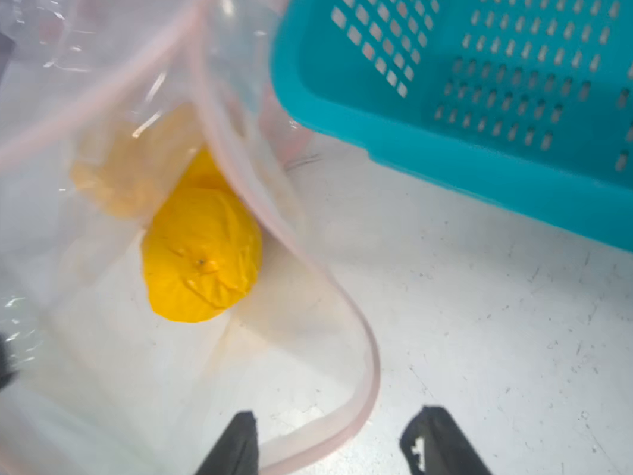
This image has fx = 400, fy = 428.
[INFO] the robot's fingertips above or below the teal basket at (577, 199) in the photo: below
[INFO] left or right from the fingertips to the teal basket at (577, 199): right
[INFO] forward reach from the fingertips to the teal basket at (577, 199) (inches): 2
